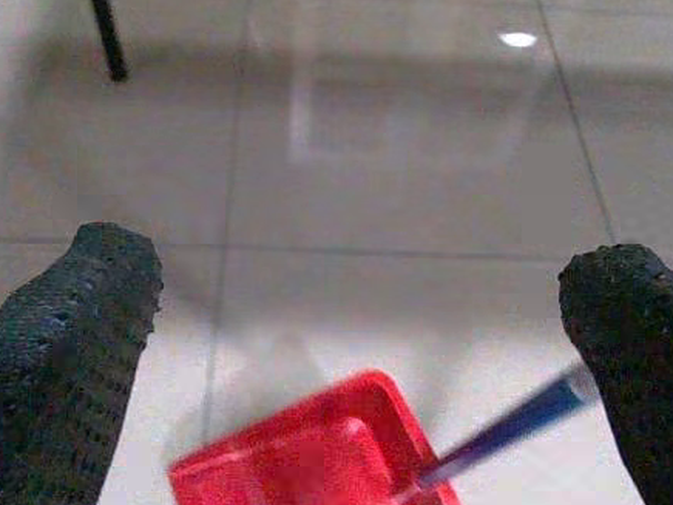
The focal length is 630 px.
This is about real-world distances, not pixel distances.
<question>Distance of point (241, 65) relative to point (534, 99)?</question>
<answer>roughly 47.4 cm</answer>
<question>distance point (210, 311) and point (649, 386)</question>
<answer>roughly 75.5 cm</answer>
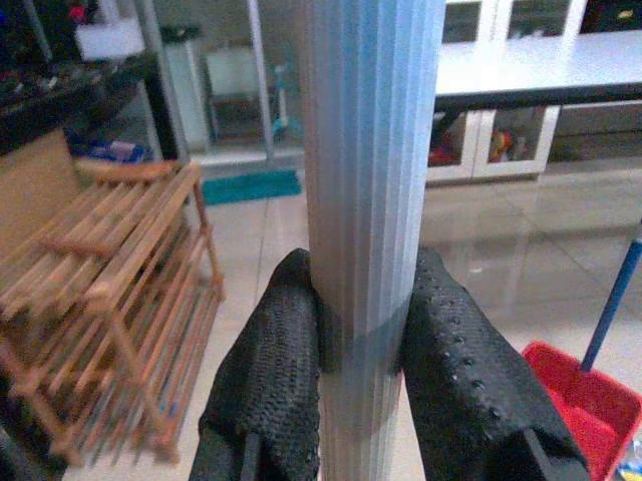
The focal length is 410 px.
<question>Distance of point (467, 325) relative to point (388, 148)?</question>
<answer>roughly 3.1 cm</answer>
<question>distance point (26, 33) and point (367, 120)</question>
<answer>roughly 120.4 cm</answer>
